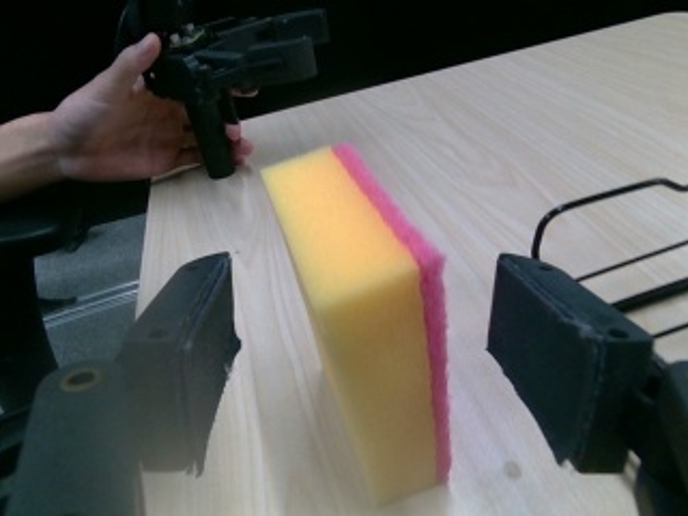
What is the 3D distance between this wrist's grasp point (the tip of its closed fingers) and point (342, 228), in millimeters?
15

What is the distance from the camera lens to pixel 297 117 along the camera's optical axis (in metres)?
0.456

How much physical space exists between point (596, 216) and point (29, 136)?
391 mm

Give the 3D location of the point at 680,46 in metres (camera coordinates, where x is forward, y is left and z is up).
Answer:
(0.454, -0.317, 0.200)

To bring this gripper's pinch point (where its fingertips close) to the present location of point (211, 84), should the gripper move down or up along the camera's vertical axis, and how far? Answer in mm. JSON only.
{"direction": "up", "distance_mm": 112}

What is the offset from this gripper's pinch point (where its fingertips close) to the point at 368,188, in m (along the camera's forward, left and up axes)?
(0.019, -0.003, 0.026)

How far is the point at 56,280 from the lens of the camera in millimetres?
1390

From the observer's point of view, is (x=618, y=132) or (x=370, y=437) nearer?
(x=370, y=437)

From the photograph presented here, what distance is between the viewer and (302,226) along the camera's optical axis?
0.123 meters

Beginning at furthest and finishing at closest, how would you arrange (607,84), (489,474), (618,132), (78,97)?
(607,84) > (618,132) > (78,97) > (489,474)

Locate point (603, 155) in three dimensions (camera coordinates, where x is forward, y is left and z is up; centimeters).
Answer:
(32.6, -17.6, 7.0)

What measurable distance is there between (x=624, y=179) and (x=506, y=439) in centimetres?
20.3

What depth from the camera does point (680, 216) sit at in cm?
26.7

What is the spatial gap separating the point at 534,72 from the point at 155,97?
1.142ft

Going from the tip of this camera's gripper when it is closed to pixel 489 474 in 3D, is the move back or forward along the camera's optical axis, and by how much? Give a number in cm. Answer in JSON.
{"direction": "forward", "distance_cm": 6.0}

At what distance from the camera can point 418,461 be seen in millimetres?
154

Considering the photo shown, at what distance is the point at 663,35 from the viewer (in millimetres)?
480

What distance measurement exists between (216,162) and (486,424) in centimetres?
28.3

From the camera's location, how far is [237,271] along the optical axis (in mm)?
285

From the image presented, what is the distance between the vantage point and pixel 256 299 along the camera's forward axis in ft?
0.860

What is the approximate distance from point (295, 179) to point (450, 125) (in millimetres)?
287

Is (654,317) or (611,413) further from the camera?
(654,317)

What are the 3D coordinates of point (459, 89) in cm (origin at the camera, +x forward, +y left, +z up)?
(45.3, -11.0, 16.2)

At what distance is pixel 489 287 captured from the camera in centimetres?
24.6

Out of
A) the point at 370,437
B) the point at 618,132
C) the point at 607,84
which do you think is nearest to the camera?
the point at 370,437

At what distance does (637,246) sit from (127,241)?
152.0 cm

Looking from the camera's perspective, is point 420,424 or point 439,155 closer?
point 420,424
